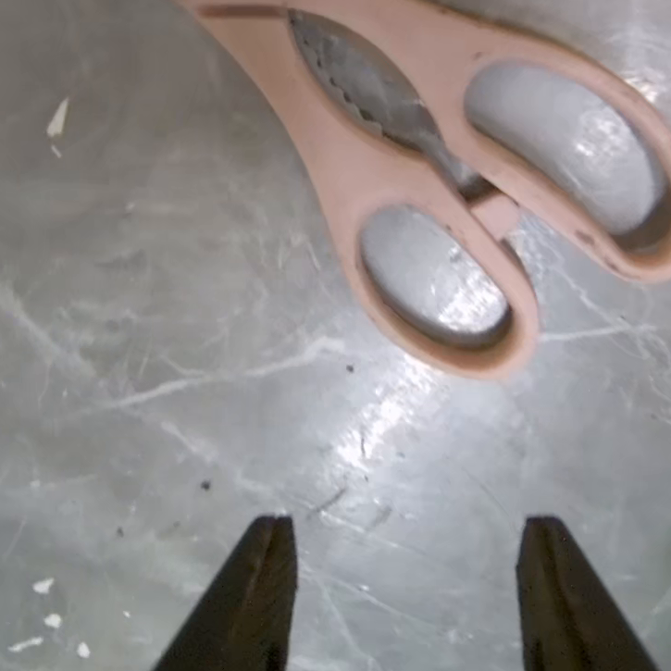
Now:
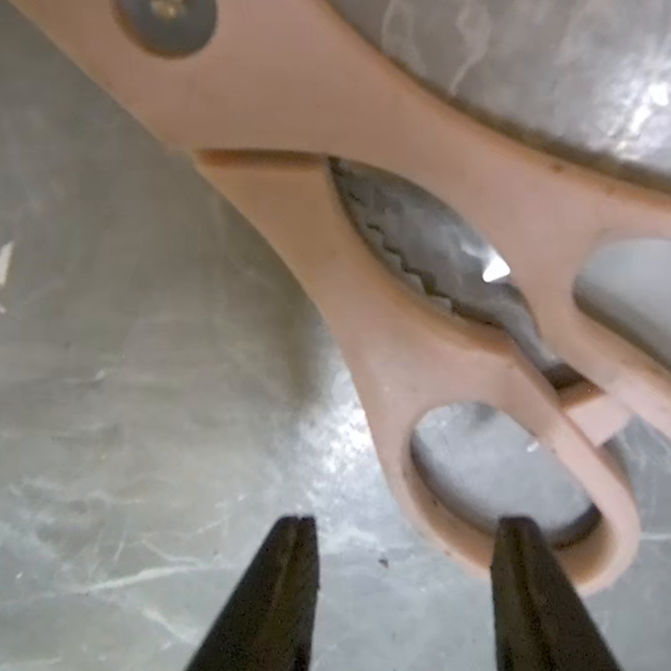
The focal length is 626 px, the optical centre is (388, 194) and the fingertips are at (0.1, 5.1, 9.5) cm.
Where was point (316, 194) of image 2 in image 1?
[280, 38]
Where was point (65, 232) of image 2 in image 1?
[106, 89]
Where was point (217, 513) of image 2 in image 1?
[219, 327]
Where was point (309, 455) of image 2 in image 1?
[287, 271]
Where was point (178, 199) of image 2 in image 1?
[186, 60]
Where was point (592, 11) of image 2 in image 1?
out of view
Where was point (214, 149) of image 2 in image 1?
[210, 5]
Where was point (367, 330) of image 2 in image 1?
[322, 145]
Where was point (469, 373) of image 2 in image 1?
[397, 177]
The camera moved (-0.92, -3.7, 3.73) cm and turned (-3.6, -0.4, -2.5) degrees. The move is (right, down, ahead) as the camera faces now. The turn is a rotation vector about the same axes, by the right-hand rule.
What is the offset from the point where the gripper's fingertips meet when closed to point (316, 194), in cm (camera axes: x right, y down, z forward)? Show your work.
In image 1: (280, 38)
Lens distortion: small
With the camera's turn undone = (280, 38) rotated by (3.6, 0.4, 2.5) degrees = (290, -9)
Shift in y = -9 − 194 = -203 px
Pixels from centre = -9 − 194 = -203 px
Depth = (focal length × move down − pixels from centre × move ahead) ÷ shift = (626 × (-3.7) − (-203) × 3.73) ÷ (-203) = (-2316.2 − (-757.19)) ÷ (-203) = -1559.01 ÷ (-203) = 7.7 cm
Right of the camera = (x − centre x) × depth ÷ focal length = (316 − 388) × 7.7 ÷ 626 = -0.9 cm
Down from the camera = (y − centre y) × depth ÷ focal length = (194 − 194) × 7.7 ÷ 626 = 0.0 cm
Offset = (right, down, depth) − fingertips = (-0.9, 0.0, 7.7) − (0.1, 5.1, 9.5) = (-1.0, -5.1, -1.8) cm
Would the fingertips close on that exact spot? no
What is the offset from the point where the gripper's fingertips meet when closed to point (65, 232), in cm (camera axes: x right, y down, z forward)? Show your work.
In image 1: (106, 89)
Lens distortion: small
With the camera's turn undone = (106, 89) rotated by (3.6, 0.4, 2.5) degrees = (113, 36)
Shift in y = 36 − 232 = -196 px
Pixels from centre = 36 − 194 = -158 px
Depth = (focal length × move down − pixels from centre × move ahead) ÷ shift = (626 × (-3.7) − (-158) × 3.73) ÷ (-196) = (-2316.2 − (-589.34)) ÷ (-196) = -1726.86 ÷ (-196) = 8.8 cm
Right of the camera = (x − centre x) × depth ÷ focal length = (65 − 388) × 8.8 ÷ 626 = -4.5 cm
Down from the camera = (y − centre y) × depth ÷ focal length = (232 − 194) × 8.8 ÷ 626 = 0.5 cm
Offset = (right, down, depth) − fingertips = (-4.5, 0.5, 8.8) − (0.1, 5.1, 9.5) = (-4.6, -4.6, -0.7) cm
Would the fingertips close on that exact spot? no
